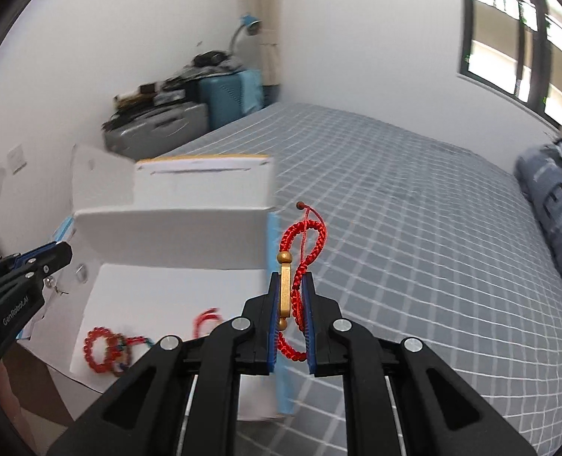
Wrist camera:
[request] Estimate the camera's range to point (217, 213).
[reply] 28.2cm or so.
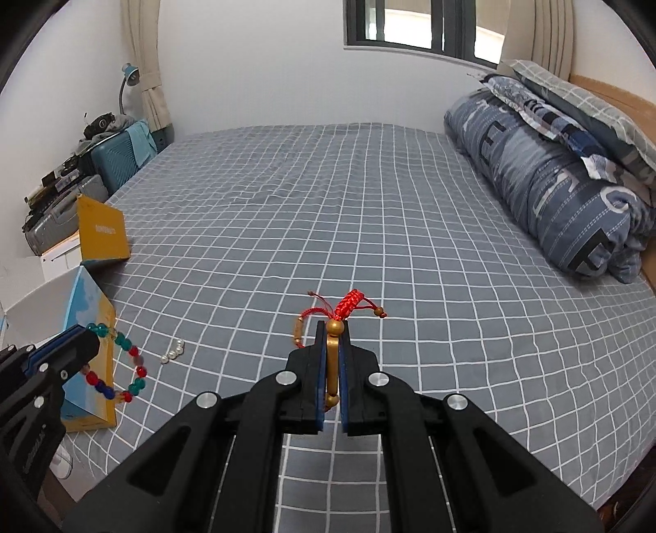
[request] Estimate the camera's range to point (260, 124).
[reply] 103.3cm or so.
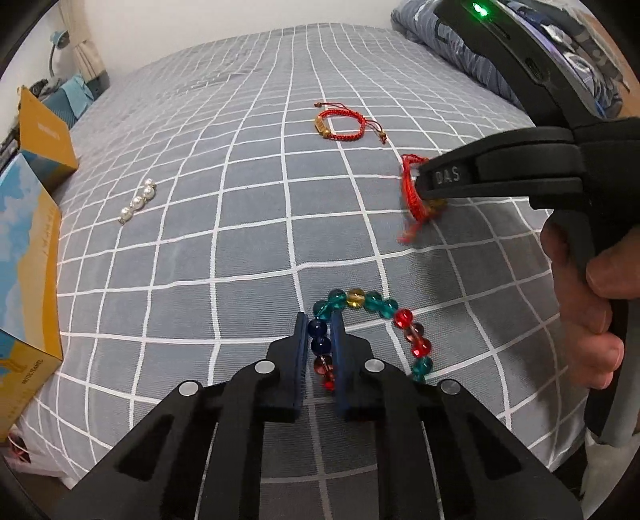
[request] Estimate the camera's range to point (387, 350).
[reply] 11.0cm or so.
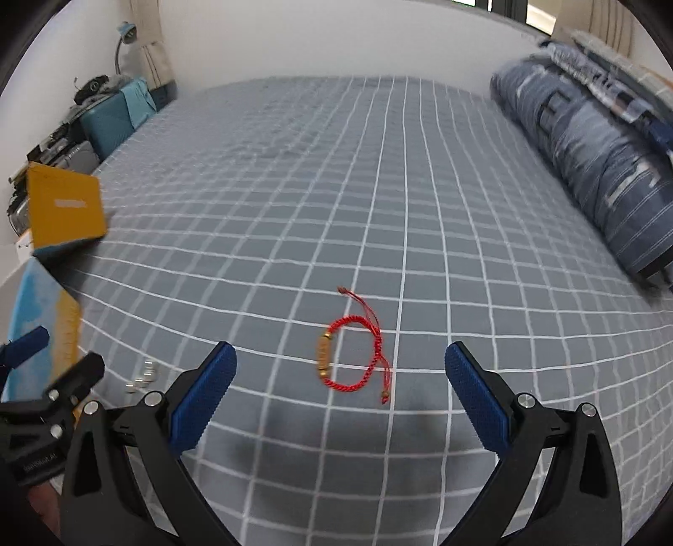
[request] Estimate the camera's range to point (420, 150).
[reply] 49.5cm or so.
